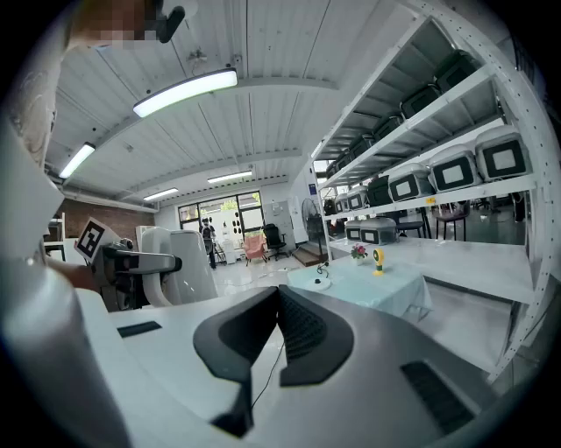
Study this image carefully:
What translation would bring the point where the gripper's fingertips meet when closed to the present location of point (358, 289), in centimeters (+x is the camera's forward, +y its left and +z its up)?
(45.6, -39.6, -28.8)

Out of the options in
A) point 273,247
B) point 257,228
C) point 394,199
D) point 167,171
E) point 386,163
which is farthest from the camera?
point 257,228

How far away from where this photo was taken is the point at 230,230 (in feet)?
15.762

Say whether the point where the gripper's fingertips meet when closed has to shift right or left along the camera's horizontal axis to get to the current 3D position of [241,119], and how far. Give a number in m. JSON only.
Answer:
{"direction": "left", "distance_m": 0.663}

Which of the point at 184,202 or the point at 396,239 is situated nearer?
the point at 396,239

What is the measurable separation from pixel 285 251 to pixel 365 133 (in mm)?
4193

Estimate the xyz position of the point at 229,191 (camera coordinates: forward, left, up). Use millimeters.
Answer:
(4820, 1951, 1148)

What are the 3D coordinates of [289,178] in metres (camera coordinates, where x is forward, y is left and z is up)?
(5.074, -0.375, 1.668)

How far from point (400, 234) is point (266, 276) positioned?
8.413ft

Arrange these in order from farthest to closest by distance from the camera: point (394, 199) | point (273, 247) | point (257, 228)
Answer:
point (257, 228)
point (273, 247)
point (394, 199)

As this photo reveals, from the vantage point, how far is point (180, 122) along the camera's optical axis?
5.002 feet

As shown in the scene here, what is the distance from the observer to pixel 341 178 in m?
1.440

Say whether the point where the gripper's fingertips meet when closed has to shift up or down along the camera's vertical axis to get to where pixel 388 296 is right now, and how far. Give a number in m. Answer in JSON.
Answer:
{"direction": "down", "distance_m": 0.269}

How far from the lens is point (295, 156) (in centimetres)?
328.7

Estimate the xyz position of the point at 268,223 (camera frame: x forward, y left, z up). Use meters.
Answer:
(4.763, 0.417, -0.090)

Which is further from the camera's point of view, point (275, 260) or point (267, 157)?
point (275, 260)

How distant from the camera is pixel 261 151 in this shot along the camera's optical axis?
3.127 meters

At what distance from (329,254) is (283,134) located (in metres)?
2.569

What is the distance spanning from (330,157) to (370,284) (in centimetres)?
177.9

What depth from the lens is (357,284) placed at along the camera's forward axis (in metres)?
0.604

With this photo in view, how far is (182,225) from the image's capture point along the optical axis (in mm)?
4540

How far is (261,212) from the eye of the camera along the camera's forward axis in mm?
4984

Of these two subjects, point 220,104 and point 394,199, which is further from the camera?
point 220,104

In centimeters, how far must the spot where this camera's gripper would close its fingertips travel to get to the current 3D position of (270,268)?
347.4

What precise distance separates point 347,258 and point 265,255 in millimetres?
3618

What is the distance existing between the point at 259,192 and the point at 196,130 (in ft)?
10.711

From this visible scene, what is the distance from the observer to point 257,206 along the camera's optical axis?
16.248 feet
